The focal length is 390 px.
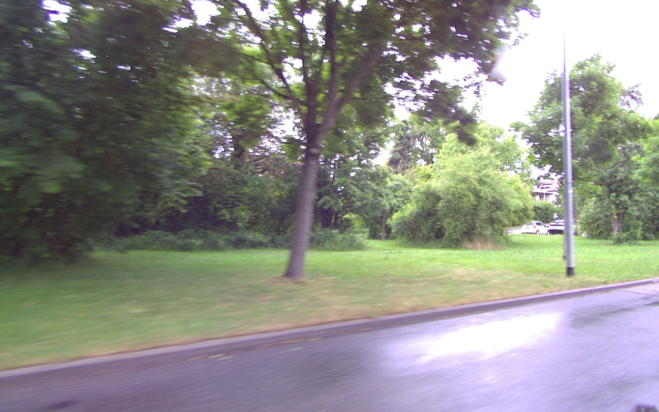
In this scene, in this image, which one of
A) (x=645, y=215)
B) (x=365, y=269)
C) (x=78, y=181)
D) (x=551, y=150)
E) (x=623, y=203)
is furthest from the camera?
(x=645, y=215)

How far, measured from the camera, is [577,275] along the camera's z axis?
9.09 metres

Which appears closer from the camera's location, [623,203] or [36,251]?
[36,251]

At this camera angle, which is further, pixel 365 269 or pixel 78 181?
pixel 365 269

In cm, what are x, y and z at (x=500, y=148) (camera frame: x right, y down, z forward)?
(1647, -535, 3695)

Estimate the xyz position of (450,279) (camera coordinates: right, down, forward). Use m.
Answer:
(2.58, 1.51, 8.17)

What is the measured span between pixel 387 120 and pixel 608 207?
880 inches

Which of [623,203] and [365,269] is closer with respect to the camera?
[365,269]

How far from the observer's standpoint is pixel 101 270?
8473mm

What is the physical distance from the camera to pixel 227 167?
1806cm

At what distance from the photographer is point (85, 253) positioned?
425 inches

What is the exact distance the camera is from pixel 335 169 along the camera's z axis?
1840cm

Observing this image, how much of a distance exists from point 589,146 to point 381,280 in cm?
919

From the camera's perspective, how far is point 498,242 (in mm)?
22573

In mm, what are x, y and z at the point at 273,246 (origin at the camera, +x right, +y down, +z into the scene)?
(-2640, 1859, 18373)

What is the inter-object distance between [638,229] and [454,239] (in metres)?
16.7

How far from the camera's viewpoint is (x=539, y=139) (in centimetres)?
1263

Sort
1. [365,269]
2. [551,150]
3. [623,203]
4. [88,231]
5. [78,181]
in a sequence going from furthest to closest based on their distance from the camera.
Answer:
[623,203] > [551,150] > [88,231] > [365,269] > [78,181]

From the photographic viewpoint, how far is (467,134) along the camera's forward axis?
29.5ft

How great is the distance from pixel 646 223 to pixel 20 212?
35582mm

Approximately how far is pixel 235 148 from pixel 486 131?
89.4 feet

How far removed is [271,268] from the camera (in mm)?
9333

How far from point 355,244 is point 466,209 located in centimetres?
662
